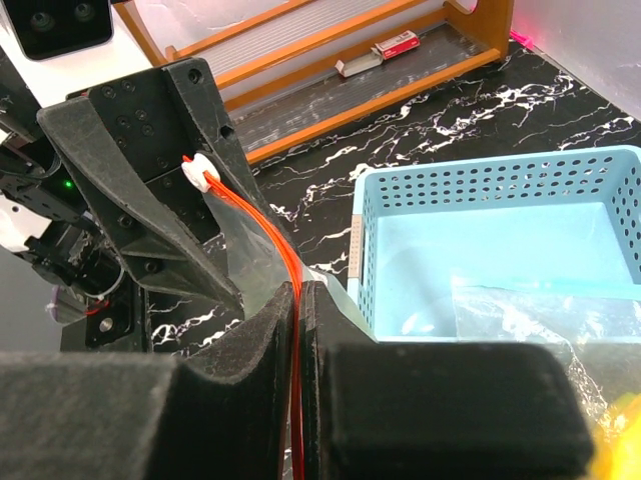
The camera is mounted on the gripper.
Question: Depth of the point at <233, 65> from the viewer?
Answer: Approximately 0.553 m.

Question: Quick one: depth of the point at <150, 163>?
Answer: Approximately 0.209 m.

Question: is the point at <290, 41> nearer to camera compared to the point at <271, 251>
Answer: No.

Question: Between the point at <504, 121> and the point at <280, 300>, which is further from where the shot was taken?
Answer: The point at <504, 121>.

